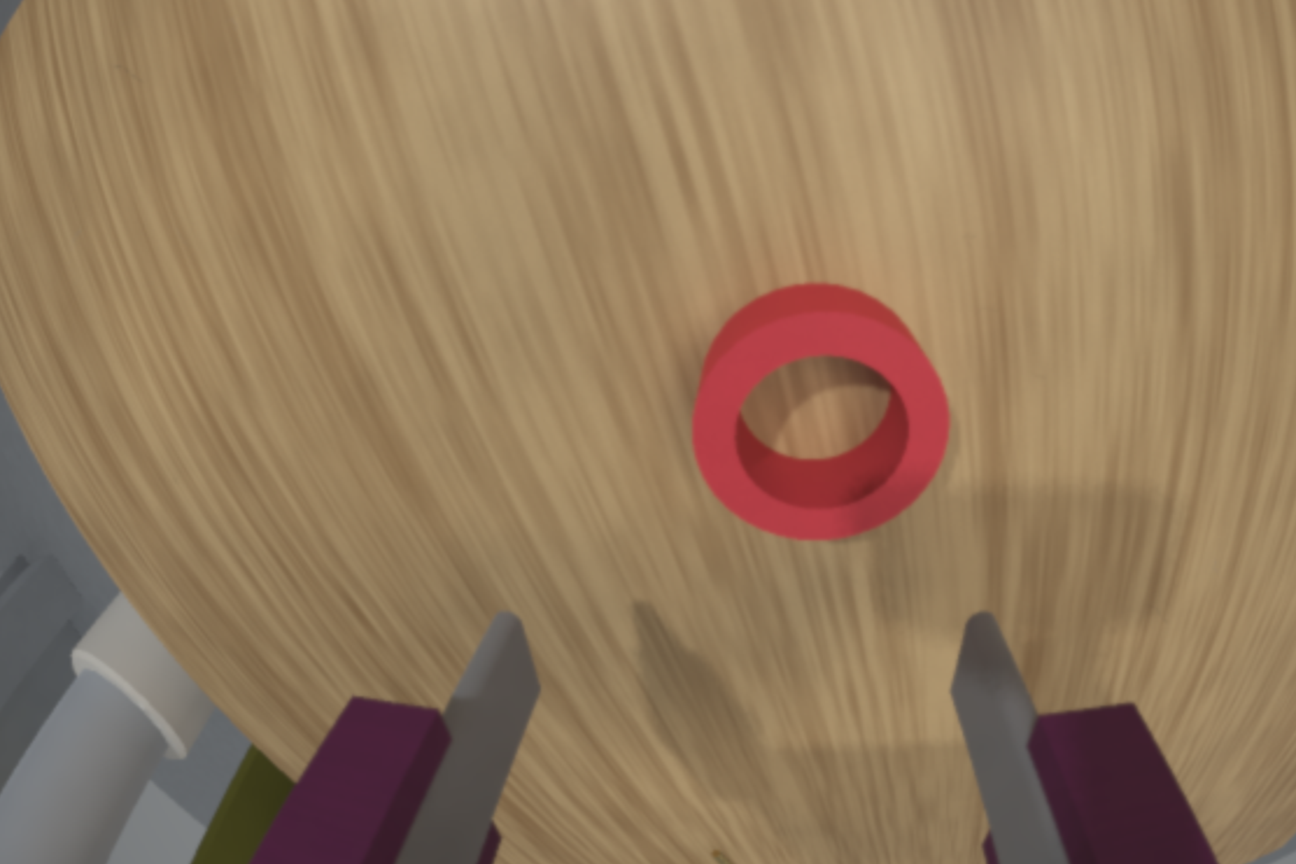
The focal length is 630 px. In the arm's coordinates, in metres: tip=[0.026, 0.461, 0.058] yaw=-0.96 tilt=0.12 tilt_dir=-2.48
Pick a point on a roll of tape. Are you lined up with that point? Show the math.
Roll of tape: at (833, 480)
Spot straight below the gripper: (746, 520)
Offset right in the image ≈ 0.019 m
Offset up in the image ≈ 0.017 m
Image right, in the arm's axes = (cos(yaw), sin(yaw)) = (cos(-0.96), sin(-0.96)) = (0.574, -0.819)
Image up, in the arm's axes = (-sin(yaw), cos(yaw)) = (0.819, 0.574)
Move = offset right * image right + offset up * image up = 0.019 * (0.574, -0.819) + 0.017 * (0.819, 0.574) = (0.025, -0.006) m
New position = tip + move = (0.026, 0.461) + (0.025, -0.006) = (0.051, 0.455) m
Length of the move = sqrt(0.025^2 + (-0.006)^2) = 0.026 m
Lined up (within 0.02 m)? 0.026 >= 0.02, so no
